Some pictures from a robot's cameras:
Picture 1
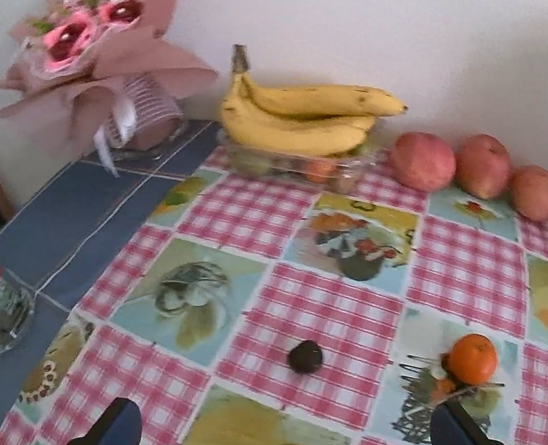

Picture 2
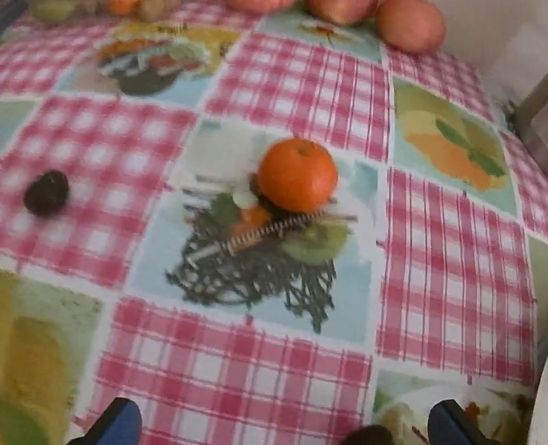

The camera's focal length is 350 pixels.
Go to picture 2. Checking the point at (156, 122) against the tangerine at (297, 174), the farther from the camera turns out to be the point at (156, 122).
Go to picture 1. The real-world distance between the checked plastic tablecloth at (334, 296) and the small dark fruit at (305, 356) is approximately 73mm.
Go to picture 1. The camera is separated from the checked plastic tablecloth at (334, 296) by 299mm.
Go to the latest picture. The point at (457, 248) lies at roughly 198mm from the camera.
